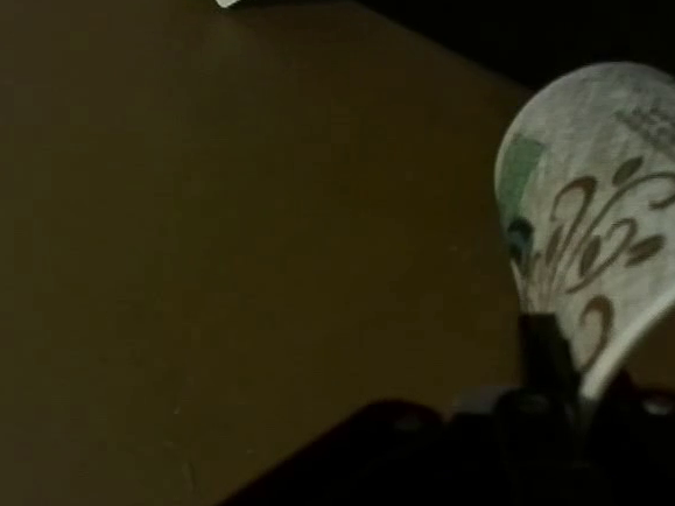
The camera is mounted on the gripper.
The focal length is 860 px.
distance from camera to the spot at pixel column 2, row 388 (centimeters):
46.4
distance from camera to the spot at pixel column 381, row 250 (centimeters):
50.6
distance from camera to the spot at pixel column 218, row 113 (centimeters):
59.3
